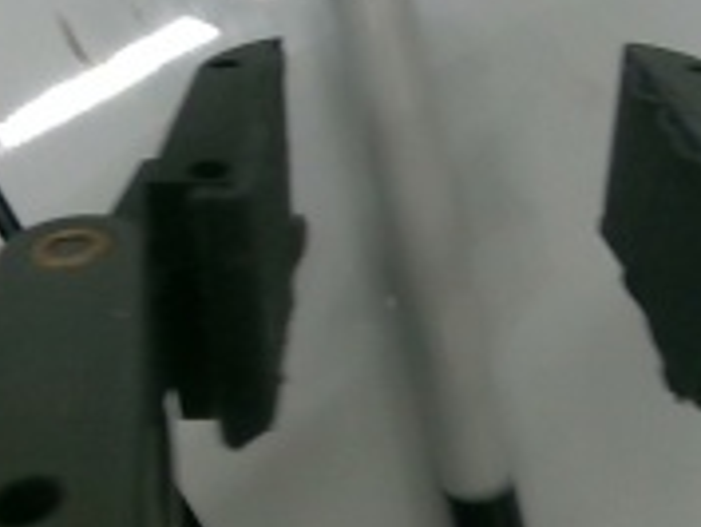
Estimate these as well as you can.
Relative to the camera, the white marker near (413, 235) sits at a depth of 11.7 centimetres.
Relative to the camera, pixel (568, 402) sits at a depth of 12.5 centimetres.
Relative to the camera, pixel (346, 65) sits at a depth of 11.5 centimetres.
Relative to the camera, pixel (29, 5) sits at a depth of 11.1 centimetres.
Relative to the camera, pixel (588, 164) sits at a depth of 11.9 centimetres.
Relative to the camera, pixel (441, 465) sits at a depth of 12.1 centimetres.
